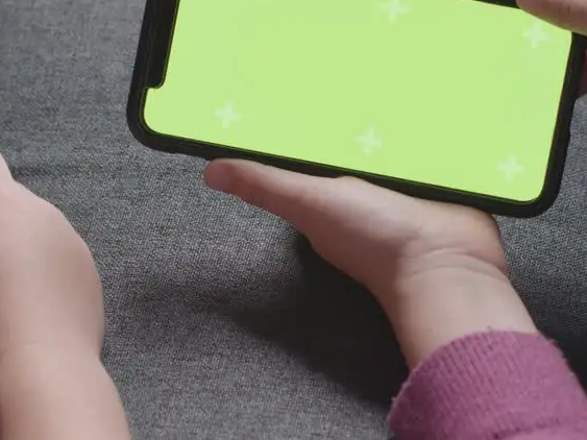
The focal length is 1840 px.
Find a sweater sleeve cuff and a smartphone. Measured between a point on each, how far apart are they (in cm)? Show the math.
Sweater sleeve cuff: pixel (485, 400), depth ~ 57.2 cm
Smartphone: pixel (352, 74), depth ~ 62.6 cm
Gap in the image plane ~ 11.1 cm
Depth gap = 62.6 - 57.2 = 5.4 cm
Straight-line distance = sqrt(gap in the image plane**2 + depth gap**2) = sqrt(11.1**2 + 5.4**2) = 12.3 cm
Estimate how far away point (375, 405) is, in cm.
60.1
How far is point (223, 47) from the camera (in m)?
0.624
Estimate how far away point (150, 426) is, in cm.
58.9
